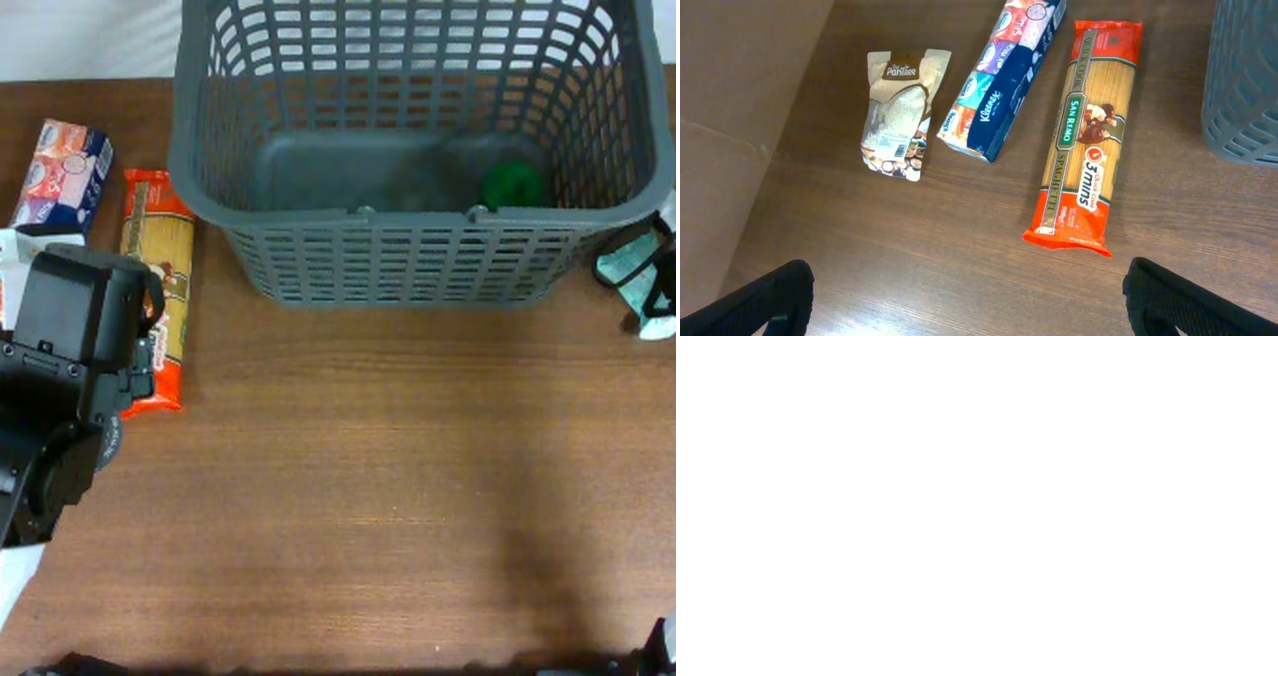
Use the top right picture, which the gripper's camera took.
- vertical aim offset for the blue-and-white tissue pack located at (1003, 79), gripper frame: 3 mm up
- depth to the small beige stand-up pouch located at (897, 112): 476 mm
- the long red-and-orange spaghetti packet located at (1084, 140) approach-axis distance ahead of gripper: 267 mm
